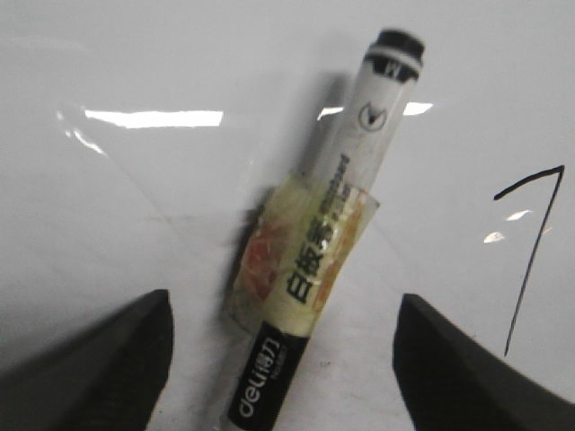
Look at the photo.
3D distance between the point at 543,48 and the point at 552,21	1 centimetre
depth reading for the point at 67,54	10 centimetres
shallower of the point at 293,169 and the point at 154,319	the point at 154,319
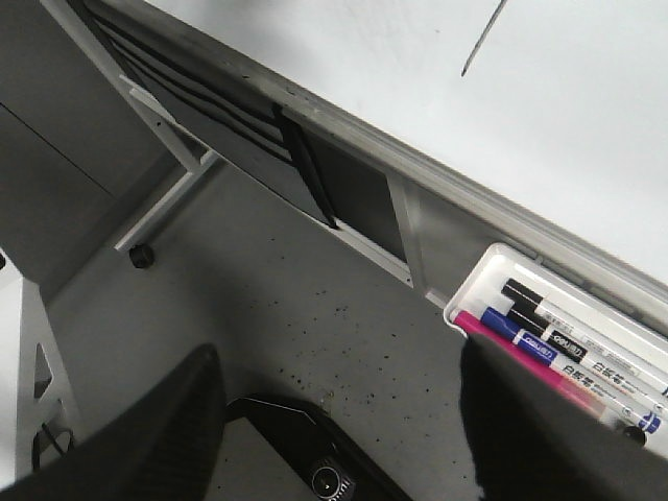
3D distance between the point at 39,190 and the point at 444,386	103 centimetres
depth reading for the point at 39,190	120 centimetres
shallower of the point at 234,339 and the point at 444,386	the point at 444,386
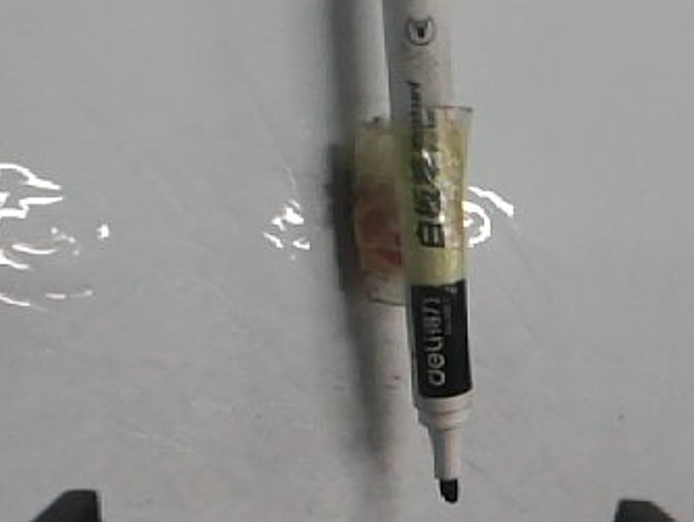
3D distance between the point at 306,46 and the point at 655,466	19 centimetres
depth reading for the point at 443,30	23 centimetres
shallower of the point at 655,466 and the point at 165,113	the point at 165,113
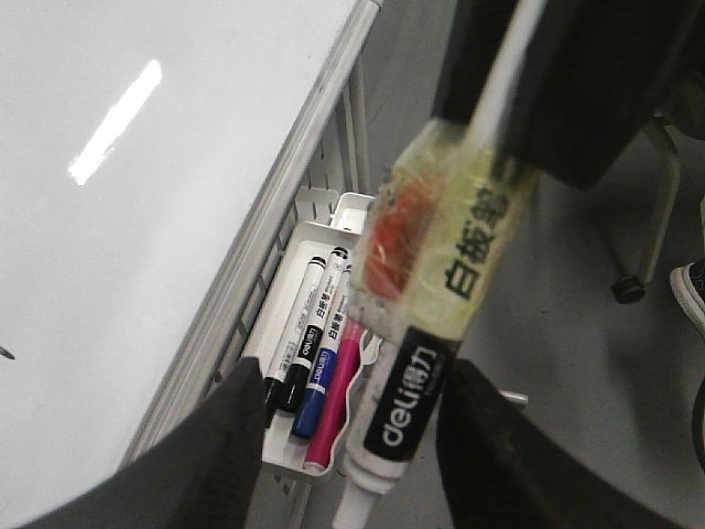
3D distance between the point at 522,74 and the point at 671,391	124 centimetres
depth reading for the point at 671,391	112 centimetres
shallower of the point at 613,370 and the point at 306,462	the point at 306,462
